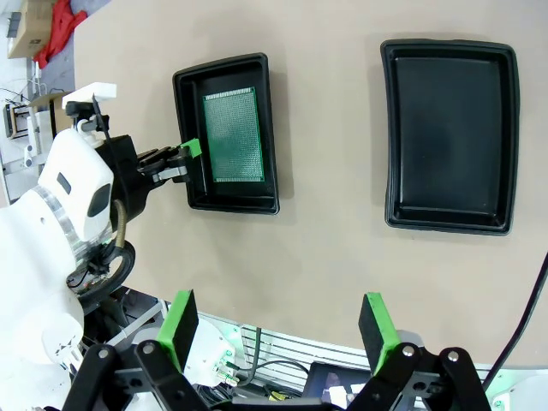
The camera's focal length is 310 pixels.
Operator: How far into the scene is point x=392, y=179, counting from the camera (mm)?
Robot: approximately 291 millimetres
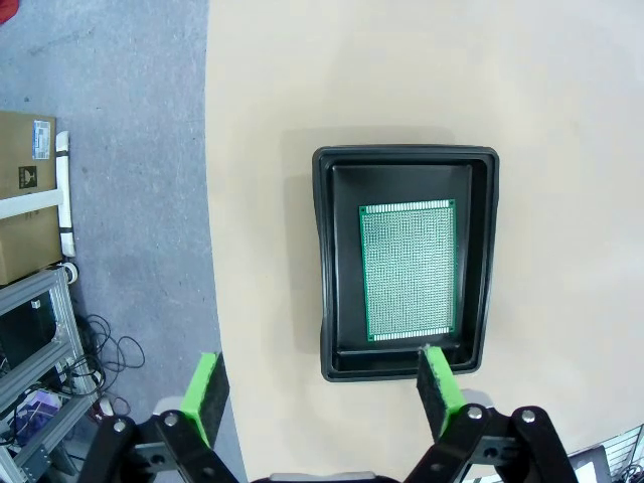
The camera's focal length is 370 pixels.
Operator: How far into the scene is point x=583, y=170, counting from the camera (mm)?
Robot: approximately 274 millimetres
